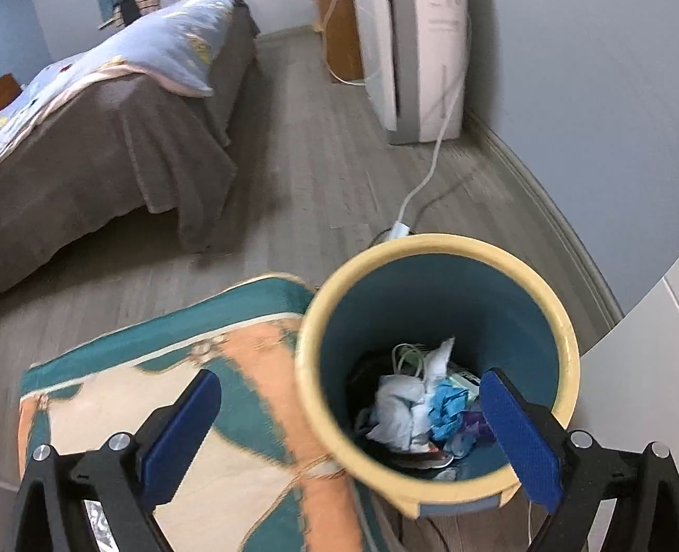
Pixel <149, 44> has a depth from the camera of 49.5 cm.
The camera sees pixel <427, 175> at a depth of 79.9 cm.
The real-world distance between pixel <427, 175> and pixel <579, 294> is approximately 48.2 cm.
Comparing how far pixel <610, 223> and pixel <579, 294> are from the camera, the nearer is pixel <610, 223>.
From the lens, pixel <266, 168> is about 92.1 cm away.
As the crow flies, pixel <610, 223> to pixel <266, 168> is 89.0 cm.
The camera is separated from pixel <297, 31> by 228.2 cm.
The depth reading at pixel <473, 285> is 34.0 cm.
